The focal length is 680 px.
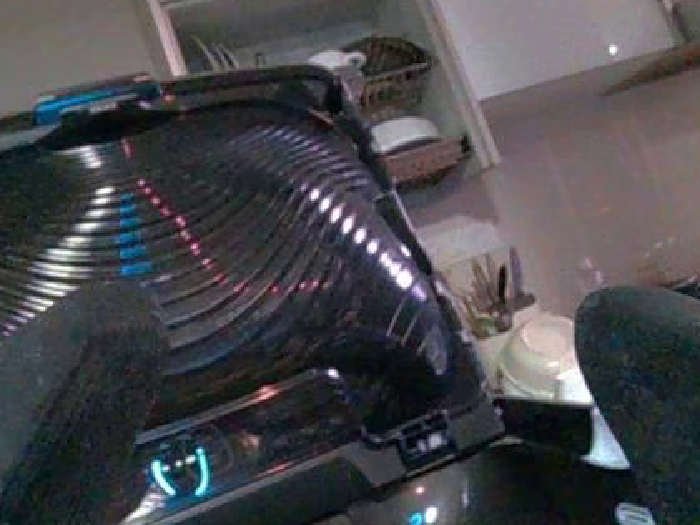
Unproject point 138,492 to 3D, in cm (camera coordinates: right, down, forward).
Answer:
(-16.8, 18.3, 53.4)

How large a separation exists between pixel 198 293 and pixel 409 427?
8.49 inches

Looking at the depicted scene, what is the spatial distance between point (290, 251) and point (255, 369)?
4.09 inches

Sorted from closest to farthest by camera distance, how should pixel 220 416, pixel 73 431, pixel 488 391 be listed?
pixel 73 431, pixel 220 416, pixel 488 391

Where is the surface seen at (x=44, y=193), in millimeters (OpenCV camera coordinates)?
(-263, -60, 565)

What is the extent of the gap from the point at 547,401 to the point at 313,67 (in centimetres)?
39.6

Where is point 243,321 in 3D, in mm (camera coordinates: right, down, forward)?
(-85, 47, 539)

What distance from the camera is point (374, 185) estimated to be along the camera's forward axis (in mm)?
650

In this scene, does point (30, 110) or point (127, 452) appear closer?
point (127, 452)

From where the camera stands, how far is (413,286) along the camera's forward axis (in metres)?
0.593

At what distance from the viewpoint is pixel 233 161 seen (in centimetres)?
60.2

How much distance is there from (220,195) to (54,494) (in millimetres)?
528

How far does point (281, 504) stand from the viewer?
0.561m

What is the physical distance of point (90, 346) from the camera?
0.076 m

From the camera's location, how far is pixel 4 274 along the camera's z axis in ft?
1.718

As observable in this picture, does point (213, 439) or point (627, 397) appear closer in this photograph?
point (627, 397)

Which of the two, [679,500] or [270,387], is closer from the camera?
[679,500]

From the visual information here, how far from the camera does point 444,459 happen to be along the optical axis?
0.598 metres

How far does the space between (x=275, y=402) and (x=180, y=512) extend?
11.4cm

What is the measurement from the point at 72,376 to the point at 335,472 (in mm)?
530

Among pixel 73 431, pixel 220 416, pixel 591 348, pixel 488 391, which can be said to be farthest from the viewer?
pixel 488 391

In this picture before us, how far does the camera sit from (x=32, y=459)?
6.2 centimetres

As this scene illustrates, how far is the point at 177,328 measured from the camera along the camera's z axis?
0.525 meters
